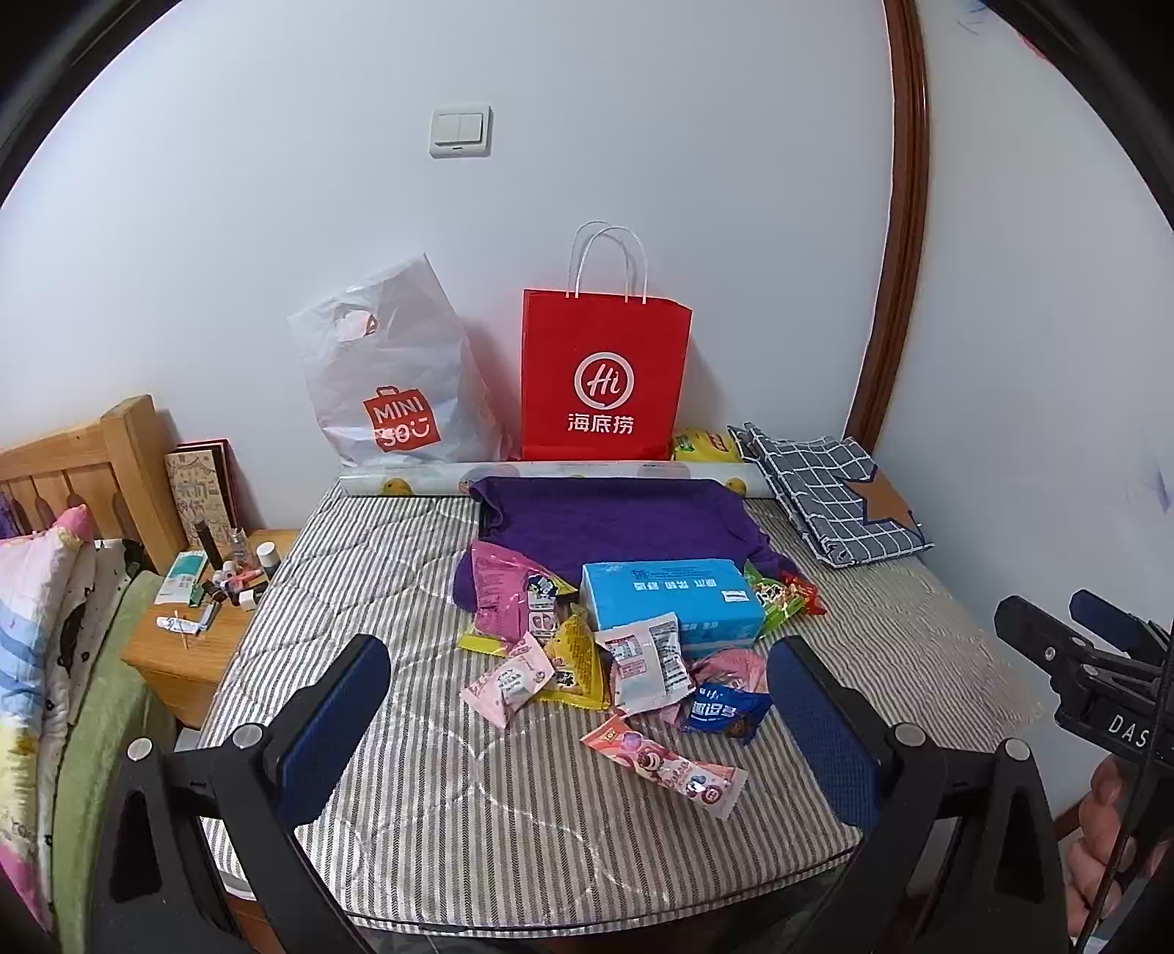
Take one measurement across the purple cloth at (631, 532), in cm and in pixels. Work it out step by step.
Real span ≈ 33.7 cm
Edges: (480, 531), (764, 534)
Apparent span = √((764 − 480)² + (534 − 531)²) = 284 px
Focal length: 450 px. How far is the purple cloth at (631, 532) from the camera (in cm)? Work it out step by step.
Distance from the camera = focal length × real span ÷ apparent span = 450 × 33.7 ÷ 284 = 53.4 cm
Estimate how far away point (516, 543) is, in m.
0.520
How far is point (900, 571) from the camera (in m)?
0.530
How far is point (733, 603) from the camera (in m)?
0.377
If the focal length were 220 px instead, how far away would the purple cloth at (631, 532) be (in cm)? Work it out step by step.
Distance from the camera = focal length × real span ÷ apparent span = 220 × 33.7 ÷ 284 = 26.1 cm
